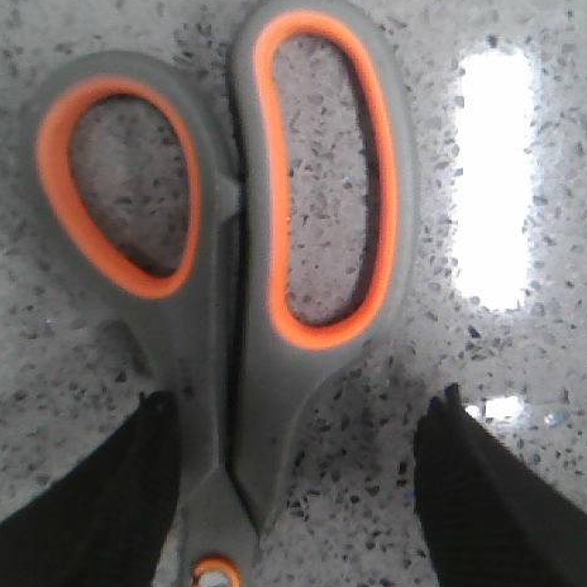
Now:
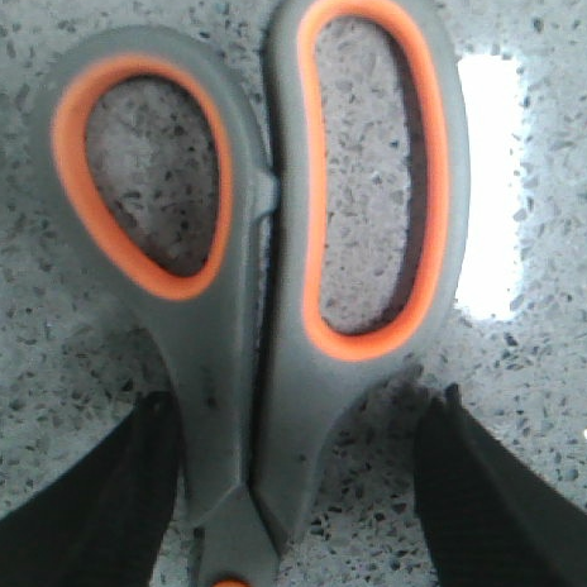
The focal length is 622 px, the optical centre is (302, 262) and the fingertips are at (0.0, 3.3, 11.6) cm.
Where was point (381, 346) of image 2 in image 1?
[342, 334]
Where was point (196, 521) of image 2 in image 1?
[181, 502]
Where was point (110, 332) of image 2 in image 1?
[104, 327]
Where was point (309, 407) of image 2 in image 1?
[279, 394]
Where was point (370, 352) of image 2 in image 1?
[332, 341]
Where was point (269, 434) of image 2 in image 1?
[243, 419]
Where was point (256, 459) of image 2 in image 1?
[233, 444]
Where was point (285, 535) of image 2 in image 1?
[263, 514]
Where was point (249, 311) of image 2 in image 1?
[221, 307]
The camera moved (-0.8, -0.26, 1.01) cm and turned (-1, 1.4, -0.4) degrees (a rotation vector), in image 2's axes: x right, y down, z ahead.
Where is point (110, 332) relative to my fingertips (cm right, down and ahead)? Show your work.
Same point in image 1: (104, 327)
Lens distortion: small
Without the rotation = (104, 327) rotated by (1, -1.4, 0.4) degrees = (87, 315)
Disparity in x = 87 - 110 = -23 px
Pixels from centre = 87 - 302 = -215 px
Depth = (focal length · move right - pixels from centre · move ahead) / disparity = (622 · (-0.8) - (-215) · 1.01) / (-23) = (-497.6 - (-217.15)) / (-23) = -280.45 / (-23) = 12.2 cm
Right of the camera = (x - centre x) · depth / focal length = (110 - 302) · 12.2 / 622 = -3.8 cm
Down from the camera = (y - centre y) · depth / focal length = (332 - 262) · 12.2 / 622 = 1.4 cm
Offset = (right, down, depth) - fingertips = (-3.8, 1.4, 12.2) - (0.0, 3.3, 11.6) = (-3.8, -1.9, 0.6) cm
Between the fingers? maybe
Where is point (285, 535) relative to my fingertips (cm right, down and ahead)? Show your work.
Same point in image 1: (263, 514)
Lens distortion: small
Without the rotation = (263, 514) rotated by (1, -1.4, 0.4) degrees = (246, 502)
Disparity in x = 246 - 285 = -39 px
Pixels from centre = 246 - 302 = -56 px
Depth = (focal length · move right - pixels from centre · move ahead) / disparity = (622 · (-0.8) - (-56) · 1.01) / (-39) = (-497.6 - (-56.56)) / (-39) = -441.04 / (-39) = 11.3 cm
Right of the camera = (x - centre x) · depth / focal length = (285 - 302) · 11.3 / 622 = -0.3 cm
Down from the camera = (y - centre y) · depth / focal length = (535 - 262) · 11.3 / 622 = 5.0 cm
Offset = (right, down, depth) - fingertips = (-0.3, 5.0, 11.3) - (0.0, 3.3, 11.6) = (-0.3, 1.7, -0.3) cm
Between the fingers? maybe
